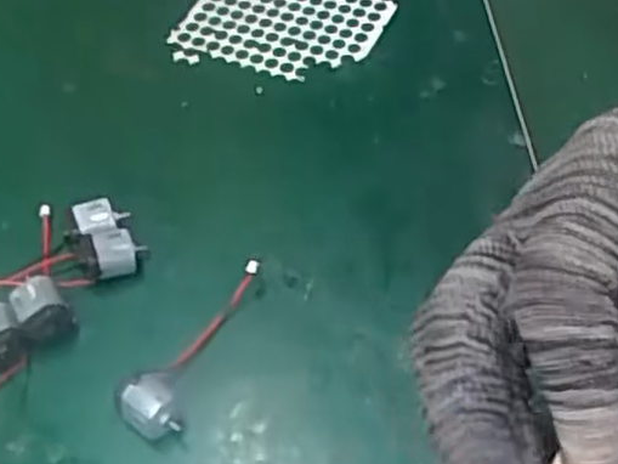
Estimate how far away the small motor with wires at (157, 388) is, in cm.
34.4
